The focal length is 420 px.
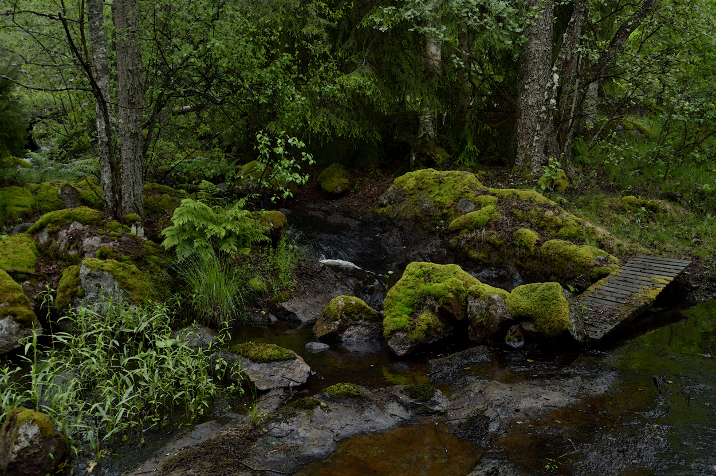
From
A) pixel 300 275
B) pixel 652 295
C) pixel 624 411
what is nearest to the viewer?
pixel 624 411

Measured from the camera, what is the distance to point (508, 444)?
380 centimetres

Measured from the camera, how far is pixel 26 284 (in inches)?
242

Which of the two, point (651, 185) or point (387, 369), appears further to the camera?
point (651, 185)

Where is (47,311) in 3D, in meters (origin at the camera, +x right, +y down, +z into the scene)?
(-4.42, 1.05, 5.95)

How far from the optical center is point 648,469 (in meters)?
3.39

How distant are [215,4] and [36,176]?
18.6ft

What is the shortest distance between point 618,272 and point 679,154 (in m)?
6.52

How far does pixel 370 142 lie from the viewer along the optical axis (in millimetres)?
14523

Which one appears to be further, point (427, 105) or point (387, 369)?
point (427, 105)

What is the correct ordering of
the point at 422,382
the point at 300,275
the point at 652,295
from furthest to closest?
the point at 300,275 > the point at 652,295 > the point at 422,382

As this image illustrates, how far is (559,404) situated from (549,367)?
954mm

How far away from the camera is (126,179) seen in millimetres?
7387

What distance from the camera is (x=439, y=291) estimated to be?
648 cm

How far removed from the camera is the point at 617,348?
5797mm

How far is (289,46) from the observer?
1277 centimetres

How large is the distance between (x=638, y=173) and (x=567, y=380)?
9.29 meters

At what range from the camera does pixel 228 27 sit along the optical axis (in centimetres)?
728

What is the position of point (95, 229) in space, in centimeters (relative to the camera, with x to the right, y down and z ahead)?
(-443, -15, 707)

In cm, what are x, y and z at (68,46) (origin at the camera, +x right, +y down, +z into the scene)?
(-563, -372, 812)

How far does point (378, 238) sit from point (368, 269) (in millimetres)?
1738

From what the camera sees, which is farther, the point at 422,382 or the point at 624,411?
the point at 422,382

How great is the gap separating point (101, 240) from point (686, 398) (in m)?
8.23
